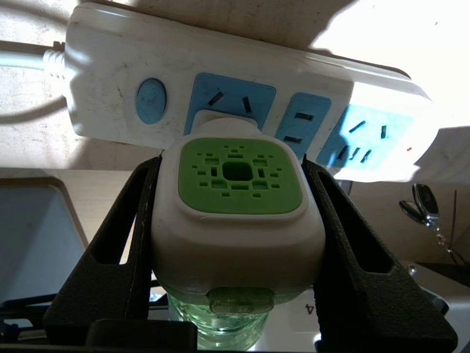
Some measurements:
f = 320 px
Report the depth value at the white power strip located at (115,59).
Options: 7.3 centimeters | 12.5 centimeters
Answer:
12.5 centimeters
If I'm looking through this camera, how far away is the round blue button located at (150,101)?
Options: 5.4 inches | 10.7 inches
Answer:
5.4 inches
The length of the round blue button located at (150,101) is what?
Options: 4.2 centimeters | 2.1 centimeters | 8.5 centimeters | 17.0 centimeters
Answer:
2.1 centimeters
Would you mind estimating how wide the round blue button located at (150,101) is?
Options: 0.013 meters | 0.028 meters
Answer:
0.013 meters
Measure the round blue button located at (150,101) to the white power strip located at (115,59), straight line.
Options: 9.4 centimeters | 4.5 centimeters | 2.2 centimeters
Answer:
2.2 centimeters
